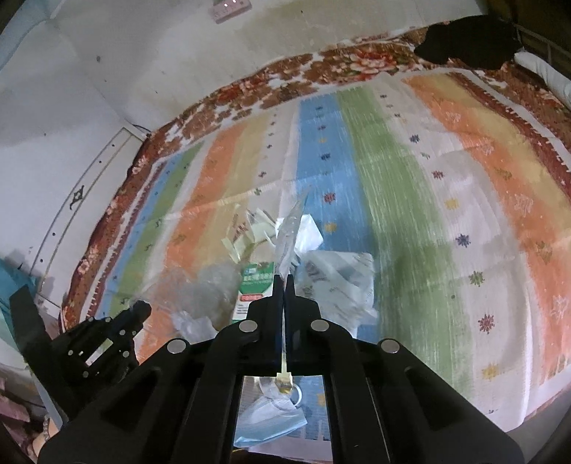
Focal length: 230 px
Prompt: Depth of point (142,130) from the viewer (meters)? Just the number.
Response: 1.150

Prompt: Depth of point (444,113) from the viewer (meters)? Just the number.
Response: 0.365

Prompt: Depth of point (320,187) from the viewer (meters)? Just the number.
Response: 0.388

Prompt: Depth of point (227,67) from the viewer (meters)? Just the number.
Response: 0.869

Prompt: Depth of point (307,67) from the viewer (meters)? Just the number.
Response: 0.738

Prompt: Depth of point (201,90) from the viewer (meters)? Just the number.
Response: 0.969

